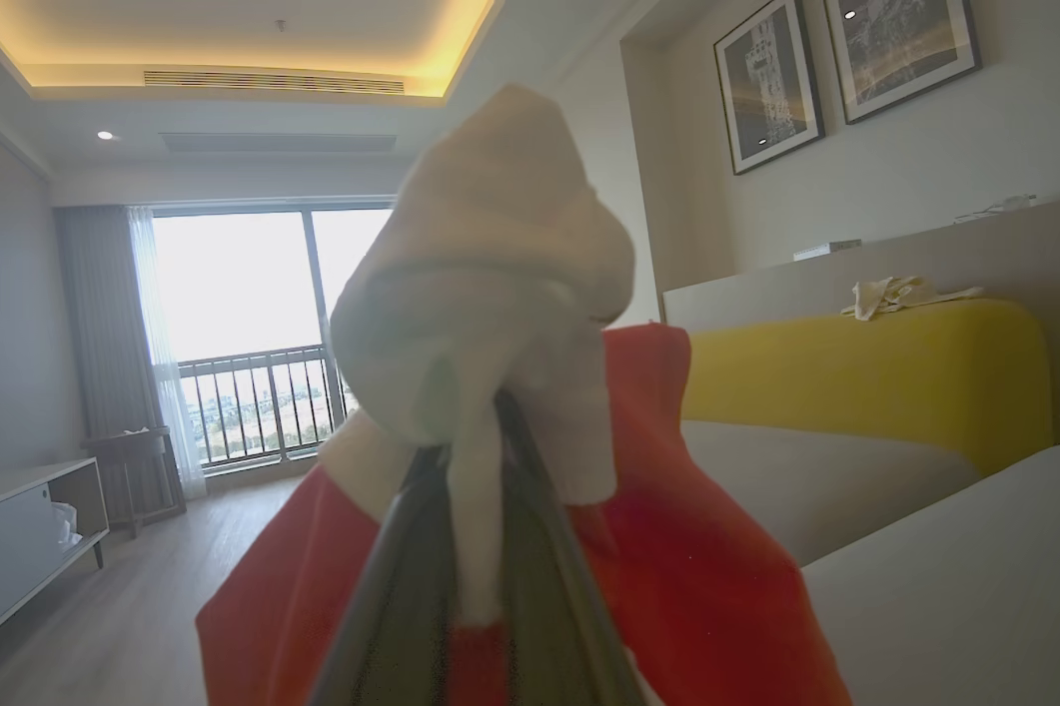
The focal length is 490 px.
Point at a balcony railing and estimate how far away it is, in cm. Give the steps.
Location: (265, 412)
Opposite edges: (262, 352), (275, 455)
Size in the image = sqrt((275 - 262)**2 + (455 - 352)**2) = 104 px
True size ~ 73.0 cm
Distance = focal length * true size / size in the image = 490 * 73.0 / 104 = 343.9 cm
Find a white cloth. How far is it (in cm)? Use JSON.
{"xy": [899, 293], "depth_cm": 126.7}
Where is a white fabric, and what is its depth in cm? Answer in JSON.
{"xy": [819, 485], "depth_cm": 93.9}
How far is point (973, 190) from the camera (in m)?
1.414
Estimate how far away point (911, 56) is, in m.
1.491
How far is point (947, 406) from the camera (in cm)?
106.2
